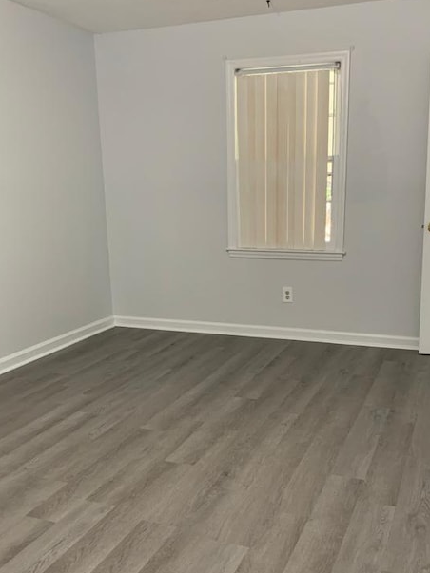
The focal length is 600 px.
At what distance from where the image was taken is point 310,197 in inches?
181

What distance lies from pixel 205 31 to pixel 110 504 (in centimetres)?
367

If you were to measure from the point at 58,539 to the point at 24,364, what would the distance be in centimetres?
234

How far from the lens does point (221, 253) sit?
495cm

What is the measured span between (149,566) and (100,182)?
3786 millimetres

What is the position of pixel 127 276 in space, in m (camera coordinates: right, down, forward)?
(-0.78, -0.08, 5.36)

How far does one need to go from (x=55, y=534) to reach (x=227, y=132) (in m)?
3.41

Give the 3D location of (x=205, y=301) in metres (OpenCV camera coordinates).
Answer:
(-0.08, 0.13, 5.08)

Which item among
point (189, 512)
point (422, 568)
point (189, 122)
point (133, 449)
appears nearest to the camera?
point (422, 568)

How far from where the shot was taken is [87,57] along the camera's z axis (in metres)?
5.00

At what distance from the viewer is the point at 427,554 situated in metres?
2.02

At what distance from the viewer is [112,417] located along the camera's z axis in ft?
10.8

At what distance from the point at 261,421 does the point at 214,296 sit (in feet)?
6.51

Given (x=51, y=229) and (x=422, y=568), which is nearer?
(x=422, y=568)

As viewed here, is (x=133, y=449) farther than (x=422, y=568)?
Yes

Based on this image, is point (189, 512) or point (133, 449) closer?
point (189, 512)

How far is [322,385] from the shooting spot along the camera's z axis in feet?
12.2

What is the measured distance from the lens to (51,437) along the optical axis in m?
3.07

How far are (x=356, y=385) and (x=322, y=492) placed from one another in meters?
1.35

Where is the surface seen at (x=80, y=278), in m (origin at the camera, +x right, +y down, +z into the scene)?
(-1.12, -0.06, 5.00)

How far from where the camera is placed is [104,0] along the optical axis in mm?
4120

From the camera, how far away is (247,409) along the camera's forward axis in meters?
3.37

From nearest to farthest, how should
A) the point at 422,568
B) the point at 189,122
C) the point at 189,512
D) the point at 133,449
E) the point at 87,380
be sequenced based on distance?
the point at 422,568, the point at 189,512, the point at 133,449, the point at 87,380, the point at 189,122
